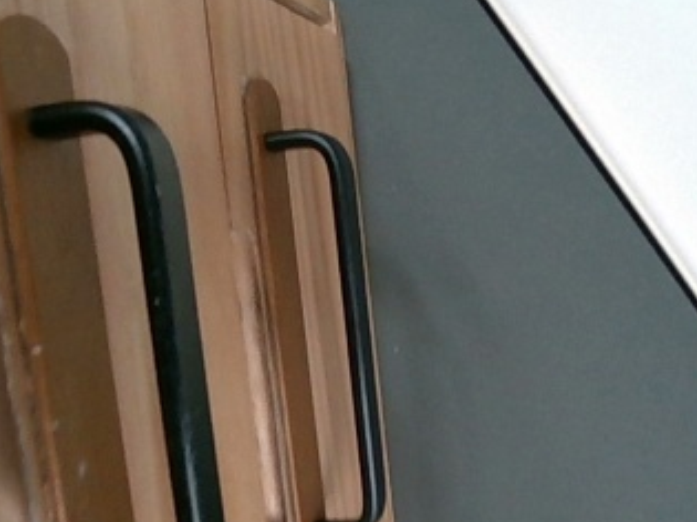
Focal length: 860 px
Is pixel 45,257 nearer the camera than pixel 388,348 is? (Y/N)
Y
What distance is there between pixel 589,381 and pixel 45,257?
31.9 cm
How far is pixel 319,377 away from pixel 388,348?
10.7 cm
what depth is pixel 149,136 at
19.4 cm
Work out how far pixel 684,36 is from the camera's viewpoint.
41.5 cm
How much farther than pixel 16,518 is pixel 589,381 from the camera?
25.9 cm
What's the z-distance of pixel 319,377 from the camera?
37.1 cm
